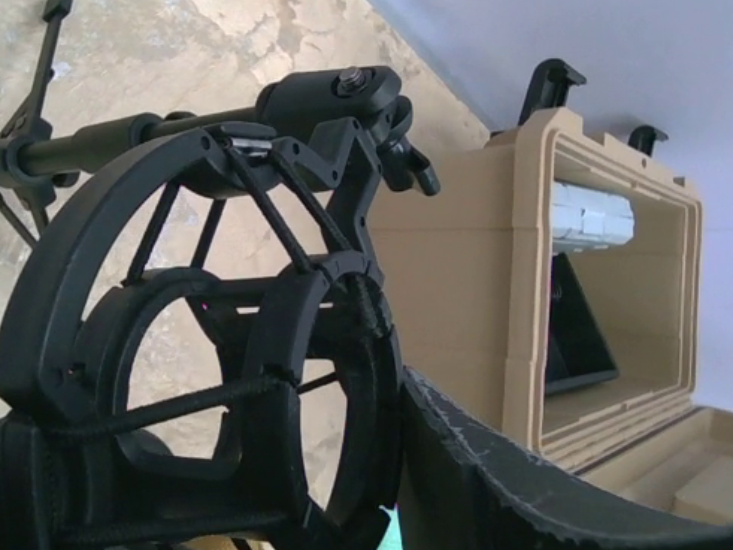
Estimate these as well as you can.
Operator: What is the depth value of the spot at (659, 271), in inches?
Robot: It's roughly 31.3 inches from the lens.
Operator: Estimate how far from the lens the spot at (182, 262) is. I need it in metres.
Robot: Approximately 0.415 metres.
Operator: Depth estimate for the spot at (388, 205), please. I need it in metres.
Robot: The spot at (388, 205) sits about 0.531 metres away.
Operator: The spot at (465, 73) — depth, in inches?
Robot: It's roughly 26.9 inches from the lens.
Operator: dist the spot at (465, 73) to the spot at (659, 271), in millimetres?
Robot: Close to 334 millimetres.
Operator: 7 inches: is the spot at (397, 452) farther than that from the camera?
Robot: No.
